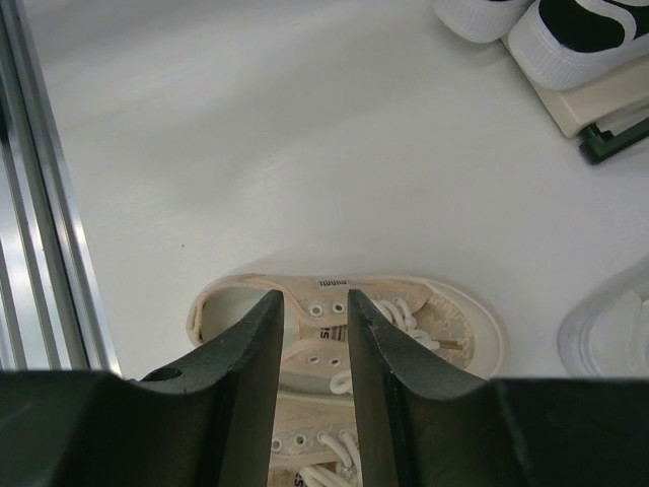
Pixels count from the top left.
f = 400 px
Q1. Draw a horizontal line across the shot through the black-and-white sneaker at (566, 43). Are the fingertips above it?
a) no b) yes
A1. a

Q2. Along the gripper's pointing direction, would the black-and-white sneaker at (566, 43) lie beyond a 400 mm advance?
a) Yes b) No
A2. b

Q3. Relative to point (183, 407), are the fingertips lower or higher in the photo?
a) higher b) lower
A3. a

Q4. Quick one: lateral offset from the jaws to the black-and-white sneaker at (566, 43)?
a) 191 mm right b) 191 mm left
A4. a

